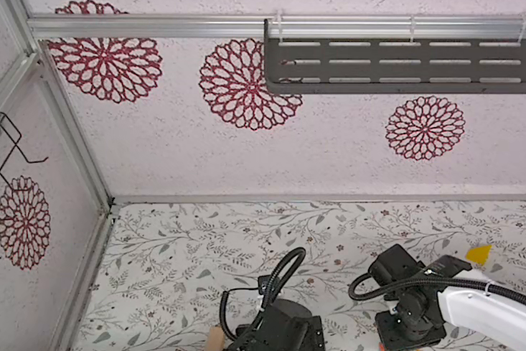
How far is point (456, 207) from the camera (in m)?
1.23
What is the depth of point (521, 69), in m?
0.96
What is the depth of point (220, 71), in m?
1.03
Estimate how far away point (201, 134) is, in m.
1.15
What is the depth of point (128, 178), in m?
1.24
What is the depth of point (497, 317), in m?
0.59
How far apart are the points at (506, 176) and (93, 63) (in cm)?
91.8
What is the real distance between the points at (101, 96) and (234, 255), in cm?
41.3
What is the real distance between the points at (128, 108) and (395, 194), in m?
0.62
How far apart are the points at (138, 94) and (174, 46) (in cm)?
13.9
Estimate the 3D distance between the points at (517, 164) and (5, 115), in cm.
101.8
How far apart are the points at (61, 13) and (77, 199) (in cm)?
39.6
